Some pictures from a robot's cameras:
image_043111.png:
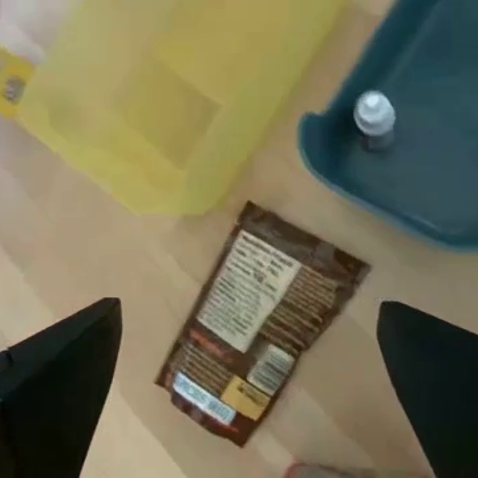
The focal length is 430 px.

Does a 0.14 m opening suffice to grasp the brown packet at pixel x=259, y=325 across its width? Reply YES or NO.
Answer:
YES
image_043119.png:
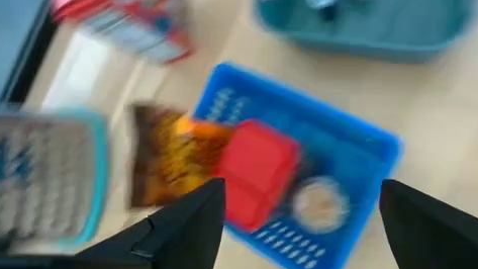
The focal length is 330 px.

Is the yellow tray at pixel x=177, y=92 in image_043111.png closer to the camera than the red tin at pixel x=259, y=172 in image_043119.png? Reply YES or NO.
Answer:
NO
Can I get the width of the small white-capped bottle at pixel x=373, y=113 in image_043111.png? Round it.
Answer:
0.02 m
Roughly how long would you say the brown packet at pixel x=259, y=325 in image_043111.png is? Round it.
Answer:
0.12 m
